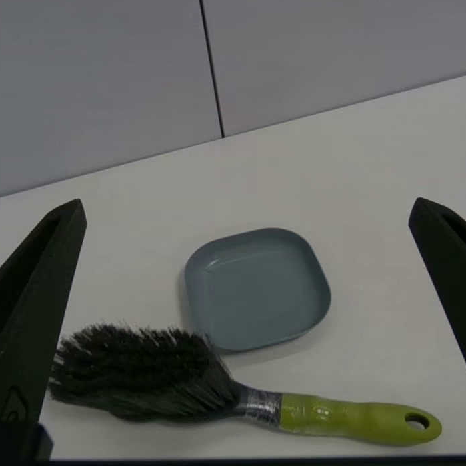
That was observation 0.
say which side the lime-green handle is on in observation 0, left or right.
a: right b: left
a: right
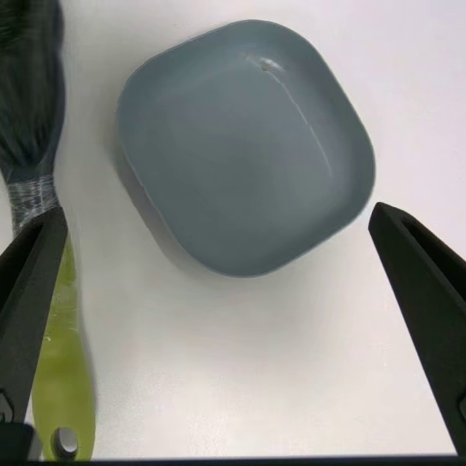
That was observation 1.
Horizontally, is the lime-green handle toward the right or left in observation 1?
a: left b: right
a: left
